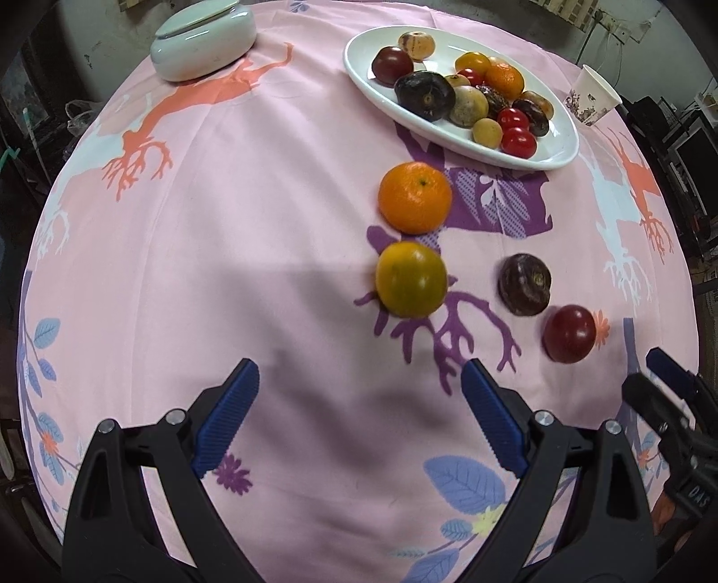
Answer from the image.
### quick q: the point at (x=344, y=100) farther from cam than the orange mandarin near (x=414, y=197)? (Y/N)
Y.

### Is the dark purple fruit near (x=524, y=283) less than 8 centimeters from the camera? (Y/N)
N.

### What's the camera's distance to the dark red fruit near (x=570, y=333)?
13.3 centimeters.

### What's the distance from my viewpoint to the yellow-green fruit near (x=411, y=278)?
13.2 centimeters.

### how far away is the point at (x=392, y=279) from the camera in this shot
13.5 centimeters.

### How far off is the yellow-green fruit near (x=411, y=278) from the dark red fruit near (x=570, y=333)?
11.1 centimeters.

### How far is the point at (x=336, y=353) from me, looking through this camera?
14.8 centimeters.

